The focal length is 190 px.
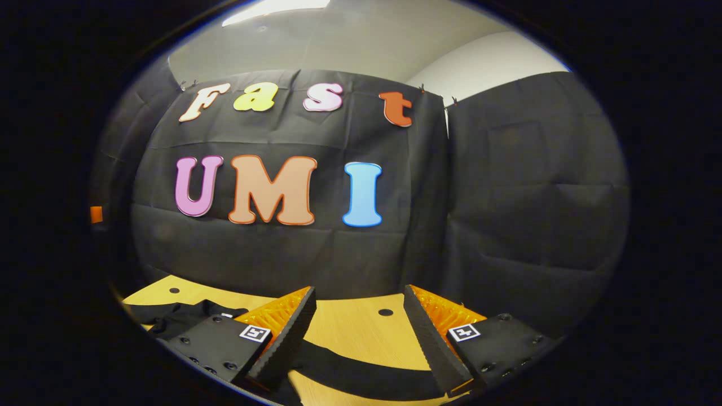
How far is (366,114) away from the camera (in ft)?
2.718

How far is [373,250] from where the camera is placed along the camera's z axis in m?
0.891

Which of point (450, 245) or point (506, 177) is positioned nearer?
point (506, 177)

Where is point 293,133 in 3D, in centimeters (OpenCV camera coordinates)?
(-29.1, -45.7, 73.5)

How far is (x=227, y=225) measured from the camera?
66.5 cm

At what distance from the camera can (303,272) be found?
2.604ft

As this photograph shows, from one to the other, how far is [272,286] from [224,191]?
53.3 cm

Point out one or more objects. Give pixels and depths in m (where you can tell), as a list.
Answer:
- sleeve (361,375)
- wooden counter (350,332): 0.513 m

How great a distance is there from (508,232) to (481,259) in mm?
220

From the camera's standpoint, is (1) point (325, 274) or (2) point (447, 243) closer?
(1) point (325, 274)

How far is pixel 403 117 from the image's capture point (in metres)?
0.886

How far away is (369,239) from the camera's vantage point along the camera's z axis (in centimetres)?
88.0

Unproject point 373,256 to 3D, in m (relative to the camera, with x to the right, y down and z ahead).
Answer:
(0.082, 0.195, 0.894)

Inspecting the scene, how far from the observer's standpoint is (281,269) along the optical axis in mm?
760

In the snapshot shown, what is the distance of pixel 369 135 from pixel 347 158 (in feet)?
0.619

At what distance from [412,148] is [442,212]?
440 millimetres

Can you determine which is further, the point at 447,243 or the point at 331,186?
the point at 447,243

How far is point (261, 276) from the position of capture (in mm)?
732
